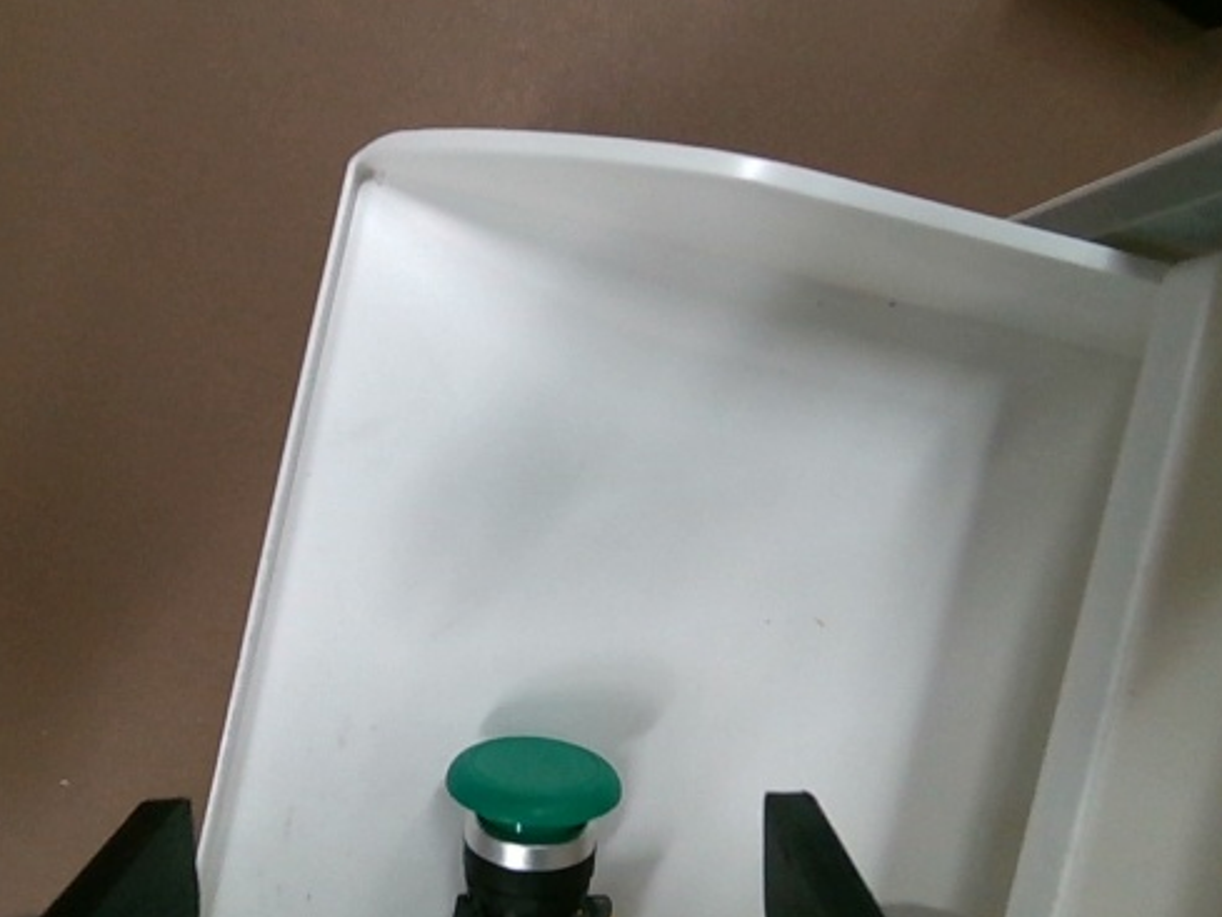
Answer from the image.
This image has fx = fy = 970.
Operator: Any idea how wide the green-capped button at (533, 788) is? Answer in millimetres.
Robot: 37 mm
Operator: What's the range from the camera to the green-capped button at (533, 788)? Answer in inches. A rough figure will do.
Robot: It's 8 in away.
